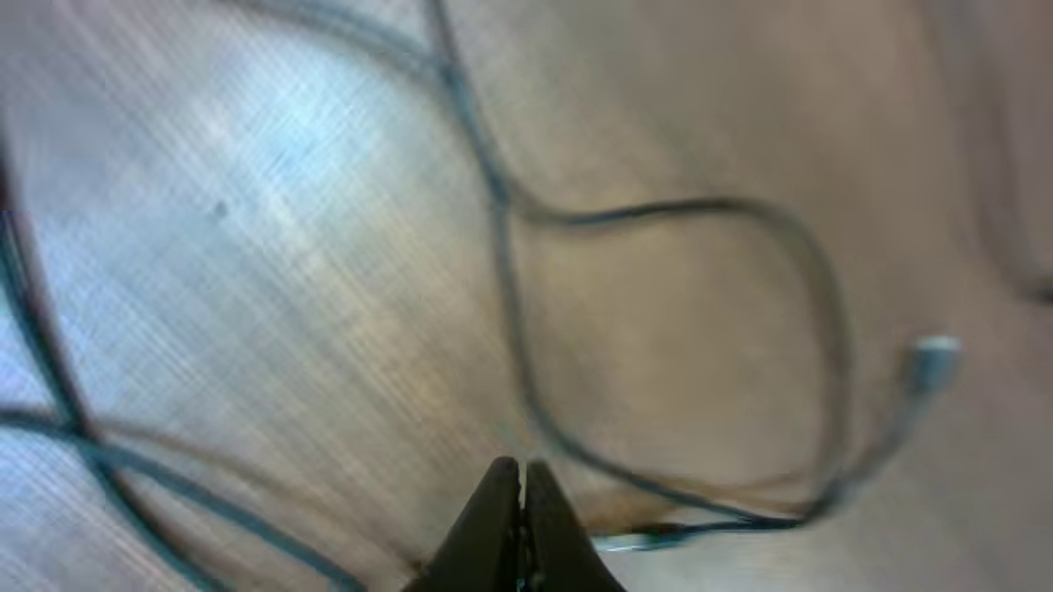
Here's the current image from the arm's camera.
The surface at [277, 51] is 0.0 cm above the table.
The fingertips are 8.4 cm off the table.
